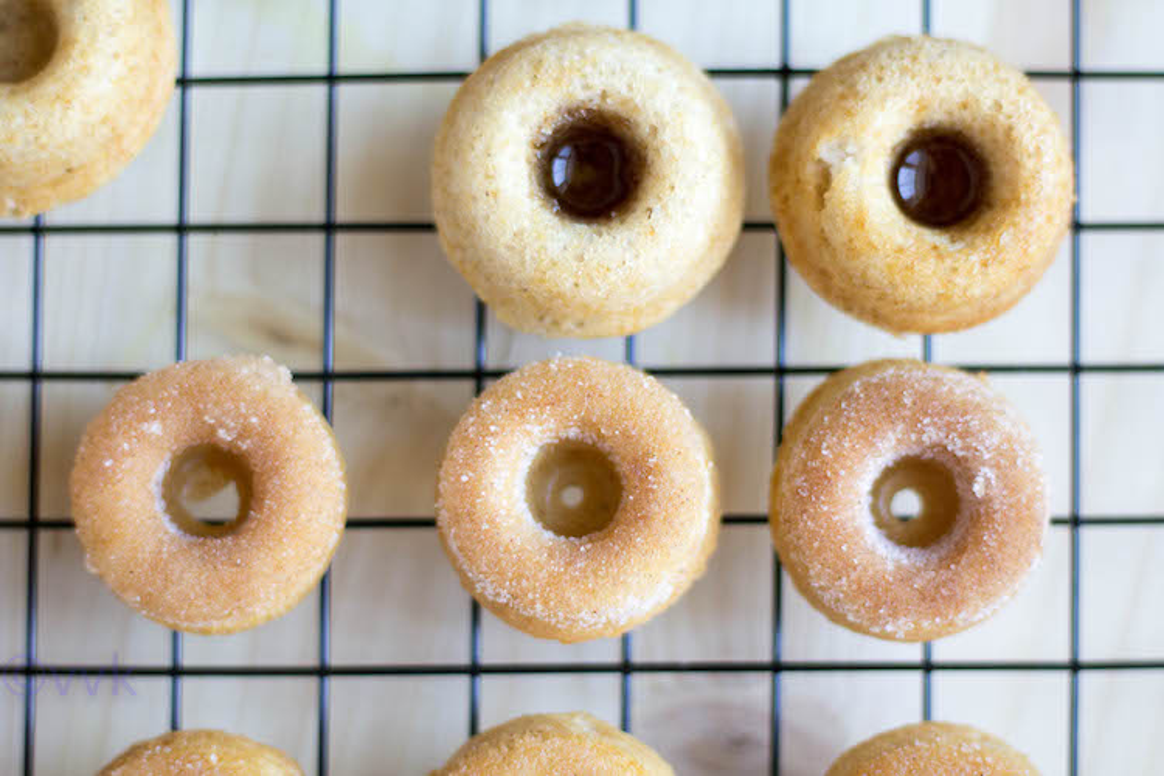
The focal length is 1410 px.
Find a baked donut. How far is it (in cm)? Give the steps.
Location: (588, 182)
Edges: (458, 269), (719, 95)
Size in the image = √((719 - 458)² + (269 - 95)²) = 314 px
Real size ≈ 5.0 cm
Distance from the camera = focal length × real size / size in the image = 1410 × 5.0 / 314 = 22.5 cm
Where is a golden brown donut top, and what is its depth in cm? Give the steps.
Location: (868, 211)
Edges: (775, 146), (1067, 224)
Size in the image = √((1067 - 775)² + (224 - 146)²) = 302 px
Real size ≈ 4.8 cm
Distance from the camera = focal length × real size / size in the image = 1410 × 4.8 / 302 = 22.4 cm
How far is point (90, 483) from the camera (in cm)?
22.7
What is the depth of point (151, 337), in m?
0.250
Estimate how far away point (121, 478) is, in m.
0.226
